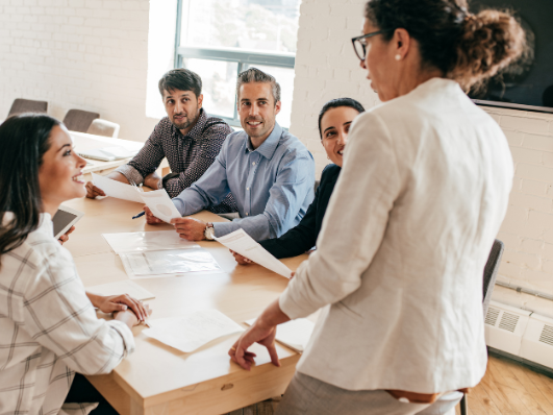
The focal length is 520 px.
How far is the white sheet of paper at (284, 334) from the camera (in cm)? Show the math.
Edges: (246, 320), (302, 351)
Physical span ≈ 15.6 cm
Apparent span = √((302 − 246)² + (351 − 320)²) = 64 px
Distance from the camera = focal length × physical span ÷ apparent span = 520 × 15.6 ÷ 64 = 126.8 cm
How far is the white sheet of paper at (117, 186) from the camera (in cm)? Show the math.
Edges: (91, 181), (142, 198)
Physical span ≈ 24.2 cm
Apparent span = √((142 − 91)² + (198 − 181)²) = 54 px
Distance from the camera = focal length × physical span ÷ apparent span = 520 × 24.2 ÷ 54 = 233.0 cm
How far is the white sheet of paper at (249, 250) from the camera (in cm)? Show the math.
Edges: (216, 237), (290, 277)
Physical span ≈ 26.0 cm
Apparent span = √((290 − 216)² + (277 − 237)²) = 84 px
Distance from the camera = focal length × physical span ÷ apparent span = 520 × 26.0 ÷ 84 = 161.0 cm
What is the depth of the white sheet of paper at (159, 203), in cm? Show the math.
Edges: (149, 191), (170, 222)
Physical span ≈ 14.7 cm
Apparent span = √((170 − 149)² + (222 − 191)²) = 37 px
Distance from the camera = focal length × physical span ÷ apparent span = 520 × 14.7 ÷ 37 = 206.6 cm
